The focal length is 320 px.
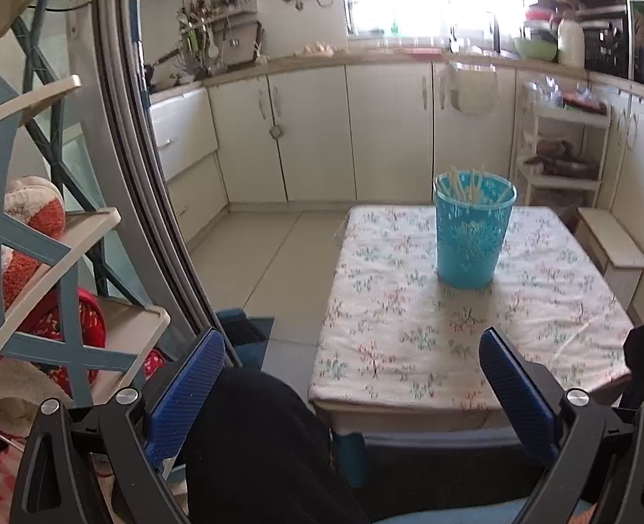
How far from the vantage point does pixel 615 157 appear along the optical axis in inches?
29.70

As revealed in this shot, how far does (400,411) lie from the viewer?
12.92 inches

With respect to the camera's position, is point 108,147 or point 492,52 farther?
point 492,52

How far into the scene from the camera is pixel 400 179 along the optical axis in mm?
1407

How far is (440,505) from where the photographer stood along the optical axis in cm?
51.5

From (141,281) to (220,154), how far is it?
1.220m

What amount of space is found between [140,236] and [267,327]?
675 millimetres

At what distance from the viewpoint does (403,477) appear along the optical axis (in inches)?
23.39

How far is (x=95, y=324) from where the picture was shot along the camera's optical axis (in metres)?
0.316

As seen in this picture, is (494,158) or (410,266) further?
(494,158)

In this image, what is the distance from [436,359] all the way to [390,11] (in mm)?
1844

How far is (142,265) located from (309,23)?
171.2 centimetres

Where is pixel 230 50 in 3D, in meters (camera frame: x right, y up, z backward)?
(-0.577, 1.230, -1.521)

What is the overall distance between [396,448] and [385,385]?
439mm

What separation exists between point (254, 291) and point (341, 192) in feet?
2.166

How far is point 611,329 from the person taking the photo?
32.2 cm

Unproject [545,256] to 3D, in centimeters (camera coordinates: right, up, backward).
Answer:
(42.3, 0.4, -49.6)

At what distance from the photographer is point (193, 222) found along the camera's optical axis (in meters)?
1.465

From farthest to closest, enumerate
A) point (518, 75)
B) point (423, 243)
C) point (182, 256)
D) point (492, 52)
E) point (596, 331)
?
point (492, 52), point (518, 75), point (423, 243), point (182, 256), point (596, 331)

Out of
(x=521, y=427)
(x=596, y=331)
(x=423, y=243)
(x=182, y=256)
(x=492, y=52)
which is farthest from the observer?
(x=492, y=52)

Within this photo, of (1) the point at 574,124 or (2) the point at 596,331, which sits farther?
(1) the point at 574,124

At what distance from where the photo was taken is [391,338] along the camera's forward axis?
0.421m

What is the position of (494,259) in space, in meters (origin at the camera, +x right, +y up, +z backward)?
(0.267, 0.001, -0.441)
